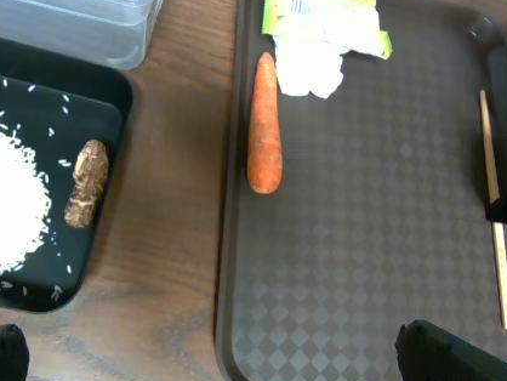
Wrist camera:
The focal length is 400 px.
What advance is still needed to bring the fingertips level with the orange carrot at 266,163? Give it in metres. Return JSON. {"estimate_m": 0.228}
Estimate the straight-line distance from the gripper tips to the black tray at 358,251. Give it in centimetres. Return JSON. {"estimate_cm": 27.7}
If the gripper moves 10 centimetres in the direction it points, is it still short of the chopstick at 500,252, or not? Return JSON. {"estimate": true}
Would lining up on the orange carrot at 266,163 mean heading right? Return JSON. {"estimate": true}
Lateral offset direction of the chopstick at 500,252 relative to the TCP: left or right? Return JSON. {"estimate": "right"}
